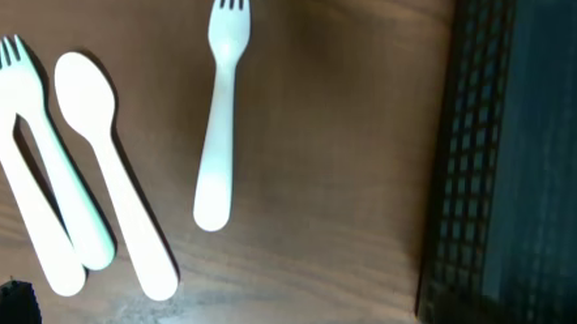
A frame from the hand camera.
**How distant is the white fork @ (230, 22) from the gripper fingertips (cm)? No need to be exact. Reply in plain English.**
The distance from the fingertips to the white fork @ (230, 22) is 21 centimetres.

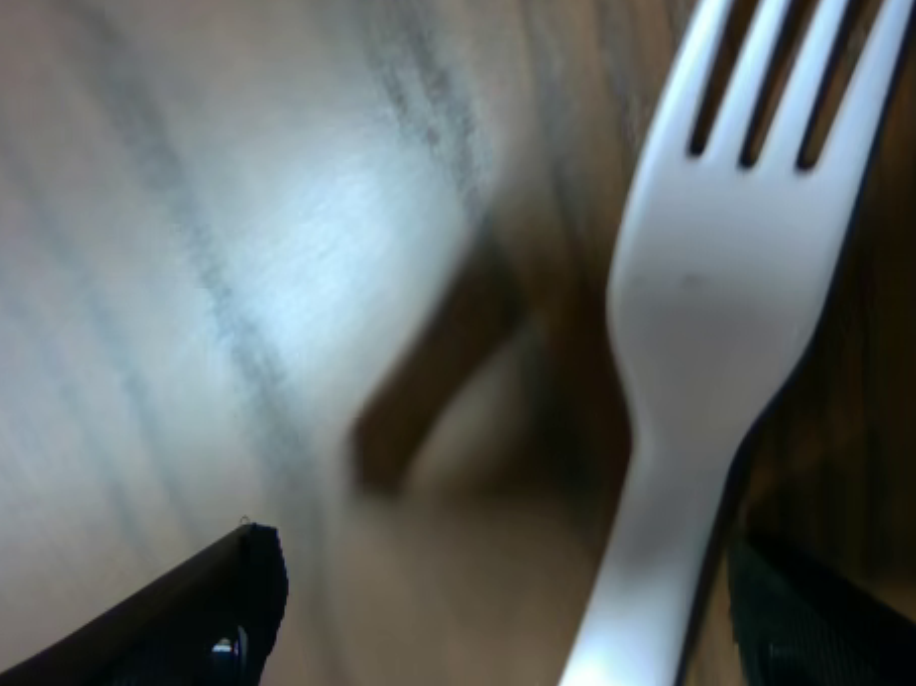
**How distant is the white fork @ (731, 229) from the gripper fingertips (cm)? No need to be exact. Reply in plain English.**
The distance from the fingertips to the white fork is 6 centimetres.

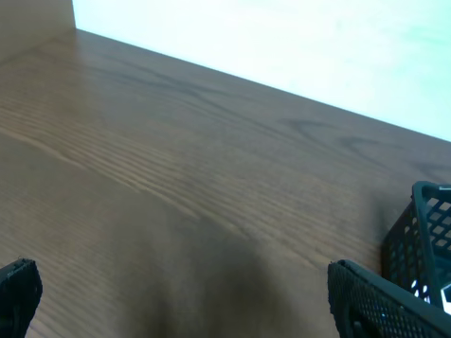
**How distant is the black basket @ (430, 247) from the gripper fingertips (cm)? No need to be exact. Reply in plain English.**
The distance from the fingertips to the black basket @ (430, 247) is 28 centimetres.

